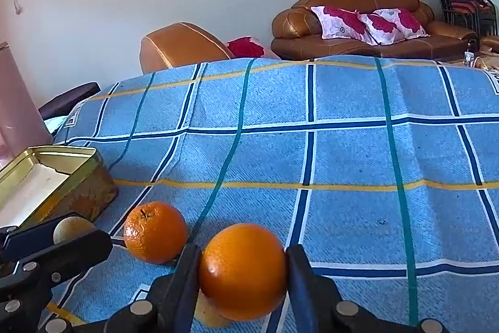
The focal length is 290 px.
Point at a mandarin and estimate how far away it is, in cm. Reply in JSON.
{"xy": [155, 232], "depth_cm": 18.3}
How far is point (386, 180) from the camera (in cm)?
21.3
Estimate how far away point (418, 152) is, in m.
0.220
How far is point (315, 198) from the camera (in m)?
0.217
